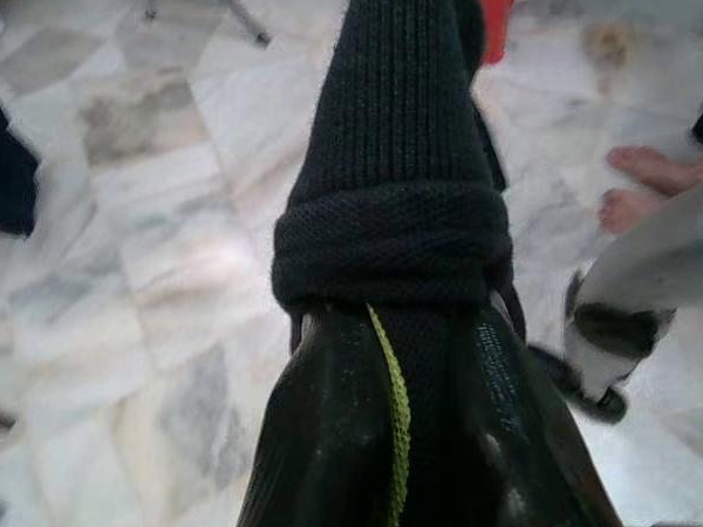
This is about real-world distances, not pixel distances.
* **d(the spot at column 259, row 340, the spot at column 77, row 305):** 430 mm
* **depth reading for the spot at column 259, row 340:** 938 mm
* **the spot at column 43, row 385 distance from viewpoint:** 979 mm
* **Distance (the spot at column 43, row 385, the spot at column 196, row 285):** 361 mm
